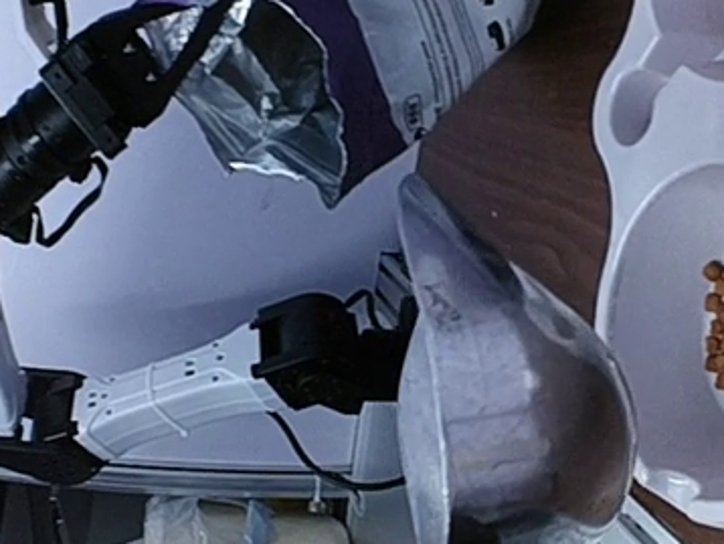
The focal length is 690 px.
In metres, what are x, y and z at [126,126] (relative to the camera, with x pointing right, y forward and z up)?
(-0.135, 0.369, 0.080)

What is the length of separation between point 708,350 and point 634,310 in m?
0.040

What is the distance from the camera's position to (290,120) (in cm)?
39.7

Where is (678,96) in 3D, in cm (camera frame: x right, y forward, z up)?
(12.1, 23.7, 6.7)

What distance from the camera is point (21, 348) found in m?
0.732

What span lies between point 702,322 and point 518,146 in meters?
0.233

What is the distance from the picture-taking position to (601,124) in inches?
11.46

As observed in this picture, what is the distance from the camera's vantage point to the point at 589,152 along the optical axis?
0.386m

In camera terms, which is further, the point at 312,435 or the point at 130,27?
the point at 312,435

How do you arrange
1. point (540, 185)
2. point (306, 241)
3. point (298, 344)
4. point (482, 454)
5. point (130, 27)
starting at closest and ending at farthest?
point (482, 454), point (130, 27), point (540, 185), point (298, 344), point (306, 241)

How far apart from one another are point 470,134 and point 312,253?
27.0 cm

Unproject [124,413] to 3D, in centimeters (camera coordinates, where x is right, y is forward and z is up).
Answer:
(-20.6, 56.4, -12.3)

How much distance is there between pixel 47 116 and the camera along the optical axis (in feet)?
1.175

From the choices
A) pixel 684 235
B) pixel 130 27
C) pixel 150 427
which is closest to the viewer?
pixel 684 235

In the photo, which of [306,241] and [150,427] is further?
[306,241]

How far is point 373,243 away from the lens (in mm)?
783

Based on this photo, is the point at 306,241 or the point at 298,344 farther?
the point at 306,241

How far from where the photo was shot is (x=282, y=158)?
0.382 m

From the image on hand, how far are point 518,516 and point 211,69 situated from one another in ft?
1.134

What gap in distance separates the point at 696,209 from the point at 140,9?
299 mm

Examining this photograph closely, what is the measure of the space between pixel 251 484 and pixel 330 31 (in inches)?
25.17

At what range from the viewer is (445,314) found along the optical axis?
10.3cm

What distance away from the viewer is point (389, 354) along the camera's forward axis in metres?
0.563
